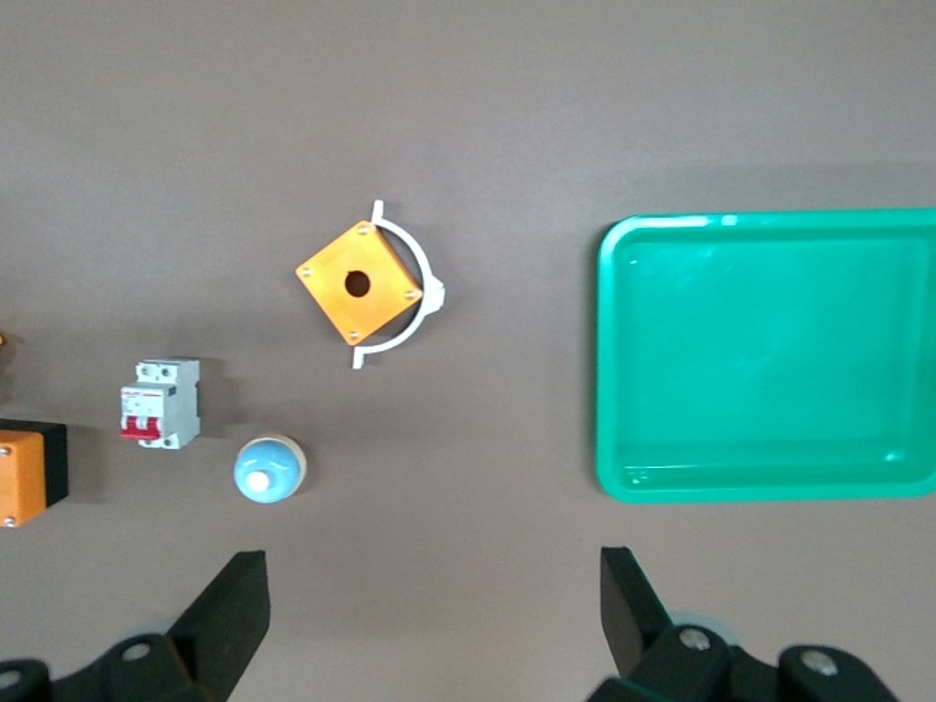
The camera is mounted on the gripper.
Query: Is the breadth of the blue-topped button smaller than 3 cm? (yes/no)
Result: no
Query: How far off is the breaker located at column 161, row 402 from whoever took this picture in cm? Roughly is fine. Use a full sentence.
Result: The depth at the breaker located at column 161, row 402 is 48 cm.
